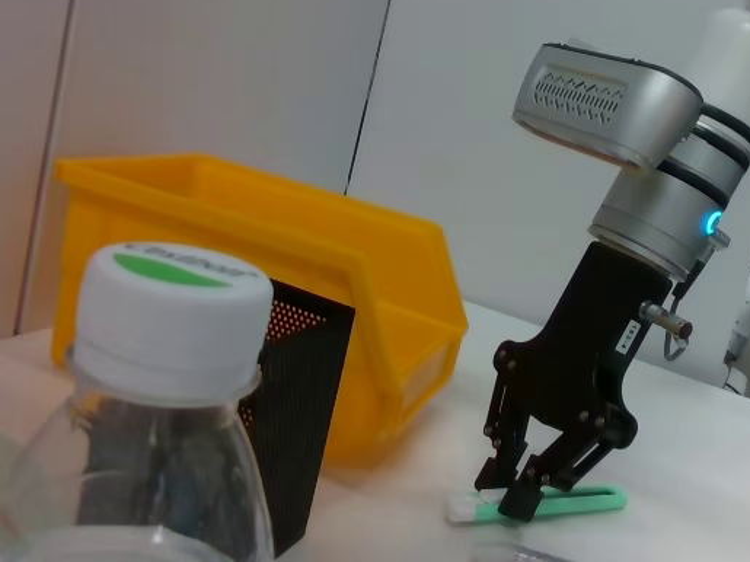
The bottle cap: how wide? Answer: 1.2 in.
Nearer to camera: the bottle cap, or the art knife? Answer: The bottle cap.
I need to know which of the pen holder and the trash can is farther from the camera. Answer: The trash can.
